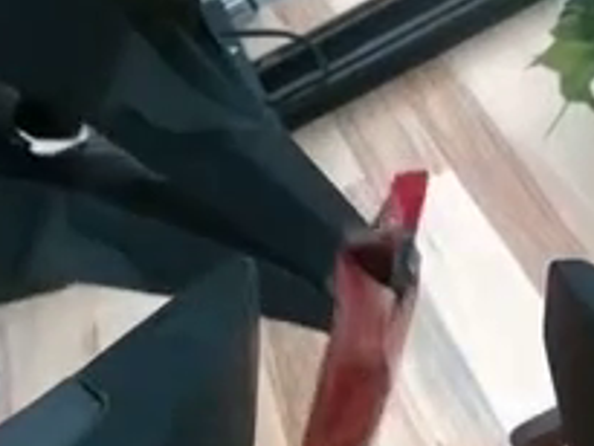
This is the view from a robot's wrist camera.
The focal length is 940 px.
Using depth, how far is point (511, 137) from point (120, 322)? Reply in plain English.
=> roughly 241 millimeters
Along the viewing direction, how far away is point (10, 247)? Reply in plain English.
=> Roughly 148 millimeters.
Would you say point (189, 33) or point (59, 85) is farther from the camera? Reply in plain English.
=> Point (189, 33) is more distant.
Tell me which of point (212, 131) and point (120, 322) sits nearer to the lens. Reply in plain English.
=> Closer: point (212, 131)
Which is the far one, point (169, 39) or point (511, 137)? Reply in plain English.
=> Point (511, 137) is further away.
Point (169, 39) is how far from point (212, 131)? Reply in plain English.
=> It's about 25 millimeters.
